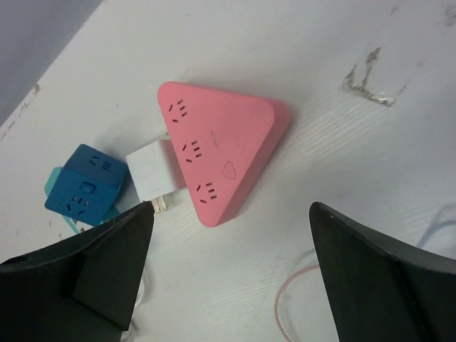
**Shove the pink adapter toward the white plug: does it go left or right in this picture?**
left

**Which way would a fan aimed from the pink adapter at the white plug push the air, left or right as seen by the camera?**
left

